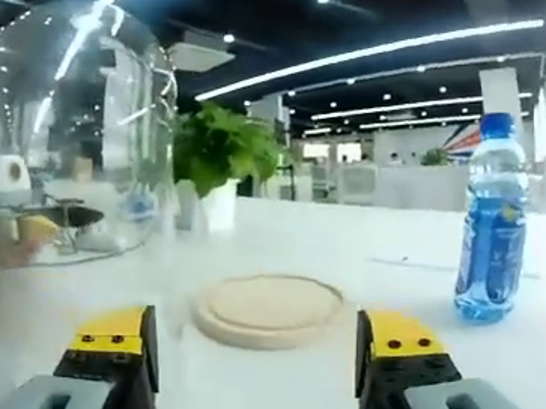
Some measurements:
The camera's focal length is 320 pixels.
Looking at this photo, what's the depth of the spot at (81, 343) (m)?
0.076 m
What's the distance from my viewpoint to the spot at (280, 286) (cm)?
37.8 cm
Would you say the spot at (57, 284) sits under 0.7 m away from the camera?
yes
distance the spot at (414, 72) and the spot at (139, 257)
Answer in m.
5.022 m
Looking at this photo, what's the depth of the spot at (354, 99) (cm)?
496.0 cm
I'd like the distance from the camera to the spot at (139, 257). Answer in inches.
20.8 in
